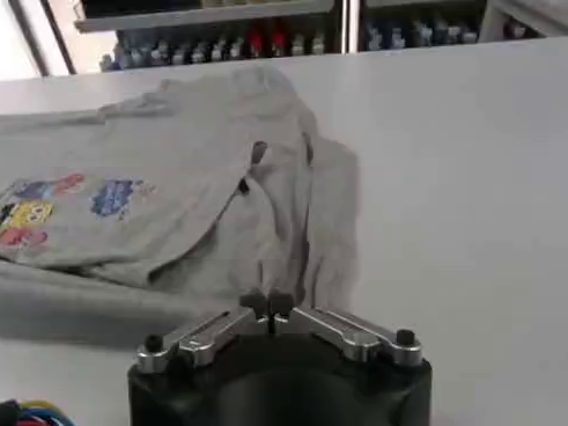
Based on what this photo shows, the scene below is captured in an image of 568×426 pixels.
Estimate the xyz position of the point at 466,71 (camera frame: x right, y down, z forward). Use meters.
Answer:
(0.236, -0.184, 0.515)

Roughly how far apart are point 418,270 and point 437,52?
437 mm

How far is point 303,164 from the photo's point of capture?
1.149 ft

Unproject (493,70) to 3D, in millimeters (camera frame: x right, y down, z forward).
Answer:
(268, -183, 511)

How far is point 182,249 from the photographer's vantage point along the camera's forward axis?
0.879 feet

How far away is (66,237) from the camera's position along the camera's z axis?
29.4cm

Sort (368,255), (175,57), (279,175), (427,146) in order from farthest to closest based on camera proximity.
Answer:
(175,57) > (427,146) > (279,175) > (368,255)

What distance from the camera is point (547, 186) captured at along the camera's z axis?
32.0 cm

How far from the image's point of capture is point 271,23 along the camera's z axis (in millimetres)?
1415

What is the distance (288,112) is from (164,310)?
0.952 feet

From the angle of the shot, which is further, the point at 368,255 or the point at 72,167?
the point at 72,167

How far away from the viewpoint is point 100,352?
227mm

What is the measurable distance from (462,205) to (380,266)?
0.096 m

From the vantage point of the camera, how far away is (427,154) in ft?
1.208

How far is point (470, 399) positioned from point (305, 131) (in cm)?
29.0

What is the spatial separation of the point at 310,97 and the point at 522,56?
11.79 inches

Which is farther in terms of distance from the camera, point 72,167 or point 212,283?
point 72,167

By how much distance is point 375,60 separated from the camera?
56.8cm

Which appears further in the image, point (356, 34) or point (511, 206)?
point (356, 34)

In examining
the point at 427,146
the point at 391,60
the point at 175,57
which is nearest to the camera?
the point at 427,146

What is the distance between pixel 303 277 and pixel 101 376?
140mm

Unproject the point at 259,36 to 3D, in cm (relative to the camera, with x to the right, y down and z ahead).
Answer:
(-8.7, -61.6, 134.3)

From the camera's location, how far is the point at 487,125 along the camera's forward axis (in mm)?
402
